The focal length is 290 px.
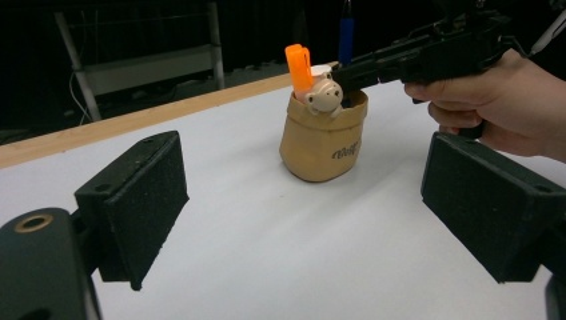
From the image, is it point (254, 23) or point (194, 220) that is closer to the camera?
point (194, 220)

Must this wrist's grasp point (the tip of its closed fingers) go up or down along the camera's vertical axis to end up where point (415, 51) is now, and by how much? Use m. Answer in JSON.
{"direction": "up", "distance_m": 0.092}

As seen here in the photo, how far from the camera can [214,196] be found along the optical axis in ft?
0.901

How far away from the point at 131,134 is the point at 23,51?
1367mm

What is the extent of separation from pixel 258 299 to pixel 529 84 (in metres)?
0.262

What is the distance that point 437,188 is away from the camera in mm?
96

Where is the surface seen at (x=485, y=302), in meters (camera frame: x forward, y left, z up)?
(0.193, -0.136, -0.095)

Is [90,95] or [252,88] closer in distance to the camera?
[252,88]

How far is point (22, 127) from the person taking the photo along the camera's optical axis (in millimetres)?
1446

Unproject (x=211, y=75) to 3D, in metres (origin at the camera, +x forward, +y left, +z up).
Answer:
(2.340, 0.577, 0.690)

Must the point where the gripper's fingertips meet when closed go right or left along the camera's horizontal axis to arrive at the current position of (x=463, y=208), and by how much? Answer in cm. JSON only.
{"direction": "right", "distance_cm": 4.3}

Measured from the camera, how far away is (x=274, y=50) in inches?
103.12

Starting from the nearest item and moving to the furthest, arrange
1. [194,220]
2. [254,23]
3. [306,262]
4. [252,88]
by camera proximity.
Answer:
[306,262], [194,220], [252,88], [254,23]

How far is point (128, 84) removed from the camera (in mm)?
1604

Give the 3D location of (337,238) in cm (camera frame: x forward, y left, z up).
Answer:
(23.6, -4.4, -6.3)

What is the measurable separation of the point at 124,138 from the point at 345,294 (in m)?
0.312

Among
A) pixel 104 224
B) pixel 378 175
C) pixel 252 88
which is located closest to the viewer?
pixel 104 224

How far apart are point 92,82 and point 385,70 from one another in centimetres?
165.0

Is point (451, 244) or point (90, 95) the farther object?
point (90, 95)

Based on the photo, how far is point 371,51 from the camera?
3.911 ft

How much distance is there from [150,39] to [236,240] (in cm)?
202.5

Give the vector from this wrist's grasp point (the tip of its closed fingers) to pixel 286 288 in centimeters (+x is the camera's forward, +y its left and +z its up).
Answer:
(8.7, 0.8, -8.6)

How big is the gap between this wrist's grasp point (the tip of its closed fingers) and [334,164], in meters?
0.175

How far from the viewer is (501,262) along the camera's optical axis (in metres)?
0.073

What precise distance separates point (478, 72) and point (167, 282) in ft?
0.933

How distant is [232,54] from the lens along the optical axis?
93.79 inches

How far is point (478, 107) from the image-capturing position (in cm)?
24.6
